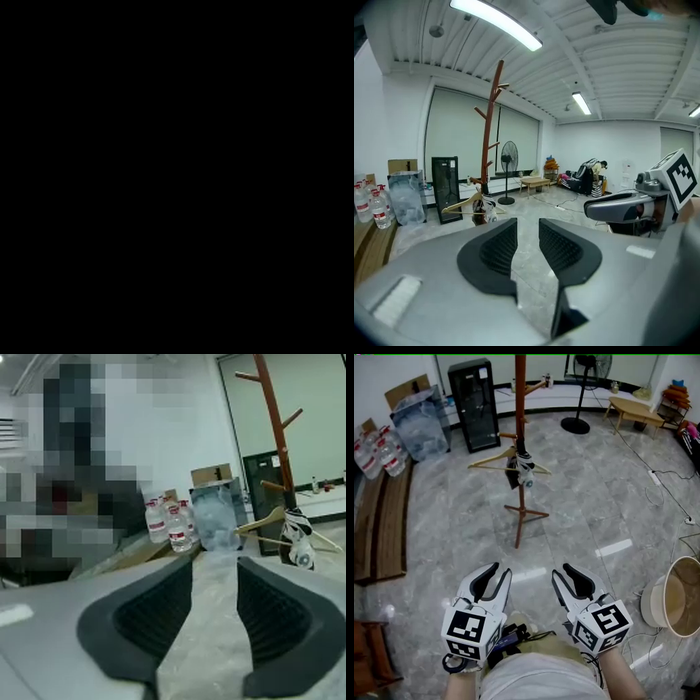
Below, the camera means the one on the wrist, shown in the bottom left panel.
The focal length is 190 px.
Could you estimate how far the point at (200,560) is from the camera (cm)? 215.6 cm.
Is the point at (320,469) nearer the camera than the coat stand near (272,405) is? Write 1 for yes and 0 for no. 0
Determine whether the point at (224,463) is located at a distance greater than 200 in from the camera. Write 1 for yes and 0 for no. 0
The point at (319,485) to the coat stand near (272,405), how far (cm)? 209.0 cm.
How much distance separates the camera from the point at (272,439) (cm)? 196.7 cm.
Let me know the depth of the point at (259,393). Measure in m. 1.798 m.
